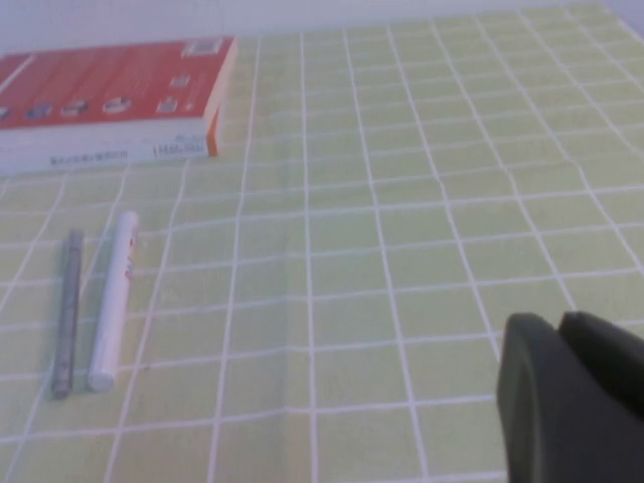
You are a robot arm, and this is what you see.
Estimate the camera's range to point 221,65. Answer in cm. 55.3
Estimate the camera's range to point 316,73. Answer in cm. 60.7
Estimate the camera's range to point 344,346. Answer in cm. 32.1
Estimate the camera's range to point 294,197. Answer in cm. 43.6
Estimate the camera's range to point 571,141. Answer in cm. 45.9
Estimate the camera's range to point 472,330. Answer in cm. 32.2
